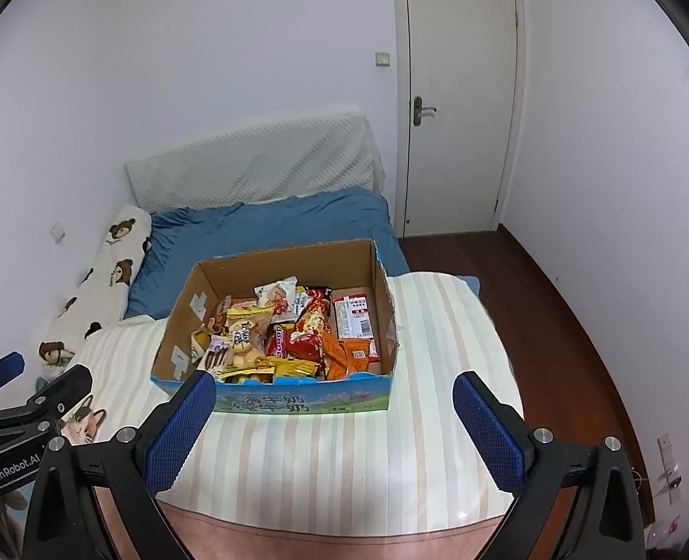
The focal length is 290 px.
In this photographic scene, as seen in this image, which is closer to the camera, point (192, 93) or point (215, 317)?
point (215, 317)

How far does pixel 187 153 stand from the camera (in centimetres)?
142.3

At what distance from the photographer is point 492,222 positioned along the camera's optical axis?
208.5cm

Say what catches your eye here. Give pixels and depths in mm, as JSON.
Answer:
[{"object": "snacks", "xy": [298, 337], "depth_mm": 433}]

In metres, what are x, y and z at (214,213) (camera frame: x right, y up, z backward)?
(-0.744, 0.388, -1.500)

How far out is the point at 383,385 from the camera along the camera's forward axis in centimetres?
32.8

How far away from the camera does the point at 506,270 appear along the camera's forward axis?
1.707m

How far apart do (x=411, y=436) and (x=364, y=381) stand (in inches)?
5.10

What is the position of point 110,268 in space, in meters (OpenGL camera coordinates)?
(-1.120, 0.067, -1.034)

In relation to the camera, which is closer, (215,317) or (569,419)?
(215,317)

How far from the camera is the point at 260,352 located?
428 millimetres

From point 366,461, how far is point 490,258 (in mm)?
1815

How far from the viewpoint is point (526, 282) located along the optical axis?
160.7cm

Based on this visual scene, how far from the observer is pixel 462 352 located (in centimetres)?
44.2

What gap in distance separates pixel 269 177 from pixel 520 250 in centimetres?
183.4

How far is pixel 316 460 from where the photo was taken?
343 millimetres

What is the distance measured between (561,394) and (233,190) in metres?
2.193

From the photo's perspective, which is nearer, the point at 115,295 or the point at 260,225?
the point at 115,295
